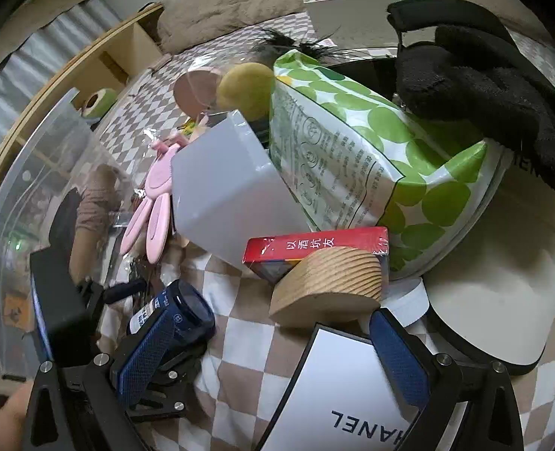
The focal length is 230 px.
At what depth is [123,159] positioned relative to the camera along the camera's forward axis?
1.361 ft

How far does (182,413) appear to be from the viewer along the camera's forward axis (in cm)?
12.2

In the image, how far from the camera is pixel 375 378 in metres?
0.09

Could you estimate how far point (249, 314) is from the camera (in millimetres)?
178

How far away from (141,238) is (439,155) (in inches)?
10.74

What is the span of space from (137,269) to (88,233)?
0.326 feet

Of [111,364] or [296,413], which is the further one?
[296,413]

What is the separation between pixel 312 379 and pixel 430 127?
0.14m

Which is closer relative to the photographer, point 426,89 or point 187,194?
point 426,89

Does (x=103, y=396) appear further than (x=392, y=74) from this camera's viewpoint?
No

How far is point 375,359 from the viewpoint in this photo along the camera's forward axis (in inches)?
3.70

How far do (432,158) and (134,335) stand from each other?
0.15 metres

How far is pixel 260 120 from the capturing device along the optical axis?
0.677 feet

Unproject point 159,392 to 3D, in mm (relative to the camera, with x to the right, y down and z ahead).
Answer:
(-92, 127, 128)

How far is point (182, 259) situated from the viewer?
0.762 feet

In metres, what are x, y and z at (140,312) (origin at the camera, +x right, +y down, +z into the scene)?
(-0.116, 0.071, 0.161)

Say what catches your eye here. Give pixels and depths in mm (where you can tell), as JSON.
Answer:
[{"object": "bottle", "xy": [181, 311], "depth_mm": 154}, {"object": "green-dotted pack", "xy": [365, 154], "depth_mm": 100}, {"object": "white cap", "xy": [496, 304]}, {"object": "white Chanel box", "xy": [330, 397], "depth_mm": 91}, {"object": "wooden block", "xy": [327, 285], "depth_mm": 101}]

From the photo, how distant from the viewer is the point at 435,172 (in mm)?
80
